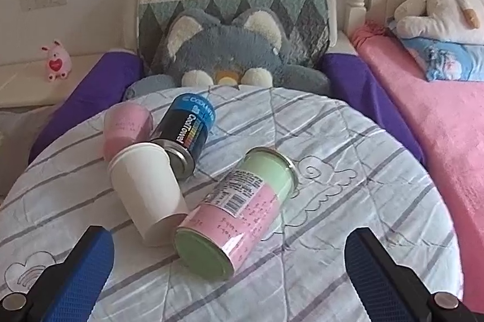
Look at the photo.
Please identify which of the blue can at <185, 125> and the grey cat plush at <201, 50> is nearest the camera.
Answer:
the blue can
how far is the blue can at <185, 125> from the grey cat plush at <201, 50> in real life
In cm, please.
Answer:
68 centimetres
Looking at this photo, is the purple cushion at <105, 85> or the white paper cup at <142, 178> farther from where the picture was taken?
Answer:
the purple cushion
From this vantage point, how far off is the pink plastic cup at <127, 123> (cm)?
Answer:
43 centimetres
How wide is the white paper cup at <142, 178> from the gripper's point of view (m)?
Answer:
0.06 metres
